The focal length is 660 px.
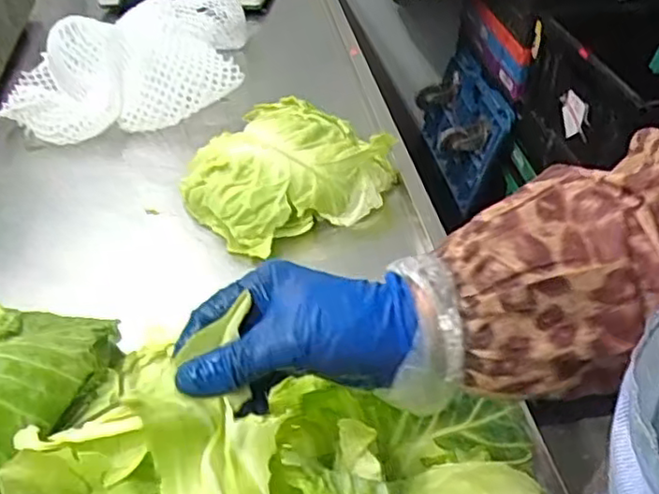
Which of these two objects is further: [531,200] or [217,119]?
[217,119]

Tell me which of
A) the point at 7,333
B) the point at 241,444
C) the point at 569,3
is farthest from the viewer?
the point at 569,3

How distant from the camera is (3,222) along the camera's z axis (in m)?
0.704

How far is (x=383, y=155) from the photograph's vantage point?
687 mm

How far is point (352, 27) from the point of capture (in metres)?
1.506

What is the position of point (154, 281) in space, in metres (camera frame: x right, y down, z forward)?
(-0.181, 0.035, 0.692)

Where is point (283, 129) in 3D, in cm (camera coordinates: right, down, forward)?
(-4.7, -11.8, 67.1)

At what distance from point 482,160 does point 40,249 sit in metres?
1.028

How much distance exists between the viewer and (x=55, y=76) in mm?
789

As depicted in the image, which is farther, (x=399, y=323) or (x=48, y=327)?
(x=48, y=327)

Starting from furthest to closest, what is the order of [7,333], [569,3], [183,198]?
[569,3] > [183,198] > [7,333]

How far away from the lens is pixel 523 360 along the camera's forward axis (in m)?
0.322

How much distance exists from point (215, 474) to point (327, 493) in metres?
0.057

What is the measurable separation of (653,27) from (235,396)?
133.6 centimetres

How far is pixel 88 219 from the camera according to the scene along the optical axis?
0.670 metres

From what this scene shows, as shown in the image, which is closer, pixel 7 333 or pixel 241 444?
pixel 241 444

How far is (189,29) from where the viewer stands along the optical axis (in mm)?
902

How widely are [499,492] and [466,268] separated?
0.490 ft

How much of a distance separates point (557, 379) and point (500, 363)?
0.037 m

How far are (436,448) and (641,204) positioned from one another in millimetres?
200

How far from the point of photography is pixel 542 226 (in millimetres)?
324

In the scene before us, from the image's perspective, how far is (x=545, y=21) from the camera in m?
1.268

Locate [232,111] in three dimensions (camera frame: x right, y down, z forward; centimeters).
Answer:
(-12.1, -17.0, 83.6)
